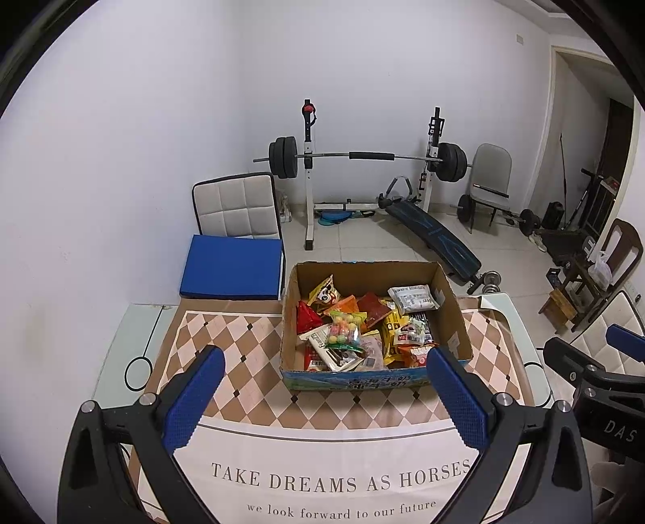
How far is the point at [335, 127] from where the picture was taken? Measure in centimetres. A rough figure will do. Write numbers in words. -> One hundred sixty-six centimetres.
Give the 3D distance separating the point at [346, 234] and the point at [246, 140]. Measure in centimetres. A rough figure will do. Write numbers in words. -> One hundred thirteen centimetres.
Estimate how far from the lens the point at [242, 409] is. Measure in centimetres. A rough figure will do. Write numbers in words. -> Forty centimetres.
